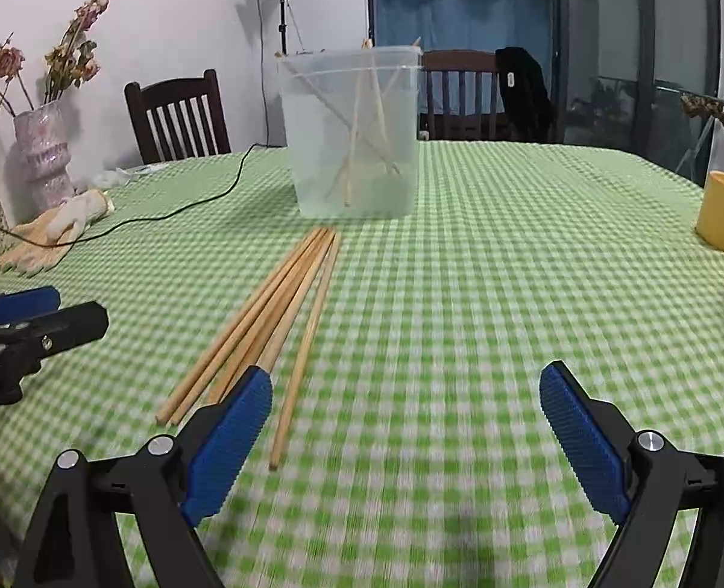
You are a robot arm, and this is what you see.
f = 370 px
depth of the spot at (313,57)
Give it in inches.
11.8 inches

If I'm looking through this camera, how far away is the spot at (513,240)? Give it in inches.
12.5 inches

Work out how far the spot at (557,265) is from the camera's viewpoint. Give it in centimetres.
27.8 centimetres

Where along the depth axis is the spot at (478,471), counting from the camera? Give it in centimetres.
14.8 centimetres

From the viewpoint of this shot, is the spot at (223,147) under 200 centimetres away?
yes

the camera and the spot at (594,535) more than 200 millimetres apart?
no

